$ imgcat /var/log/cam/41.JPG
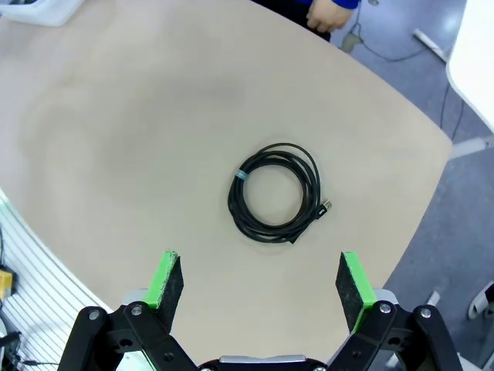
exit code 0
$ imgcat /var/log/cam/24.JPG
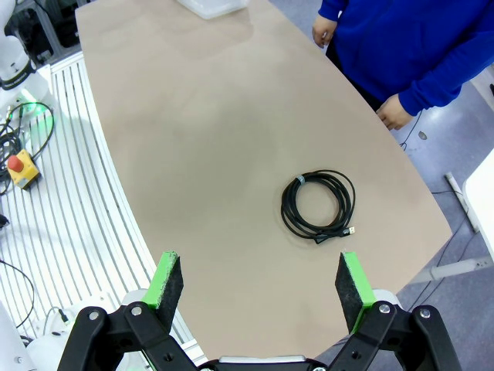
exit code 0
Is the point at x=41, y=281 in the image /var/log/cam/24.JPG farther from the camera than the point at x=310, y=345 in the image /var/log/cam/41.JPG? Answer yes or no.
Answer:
yes
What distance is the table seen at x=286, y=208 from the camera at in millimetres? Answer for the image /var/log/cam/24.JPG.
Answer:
509mm
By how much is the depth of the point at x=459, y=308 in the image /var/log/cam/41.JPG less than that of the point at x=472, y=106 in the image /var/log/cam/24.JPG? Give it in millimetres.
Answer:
806mm
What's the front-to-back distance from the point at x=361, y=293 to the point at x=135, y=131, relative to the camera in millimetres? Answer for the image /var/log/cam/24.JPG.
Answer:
438mm
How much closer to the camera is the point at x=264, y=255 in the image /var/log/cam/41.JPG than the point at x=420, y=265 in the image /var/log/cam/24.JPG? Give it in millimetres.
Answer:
91mm
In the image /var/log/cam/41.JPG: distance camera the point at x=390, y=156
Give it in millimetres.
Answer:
428mm
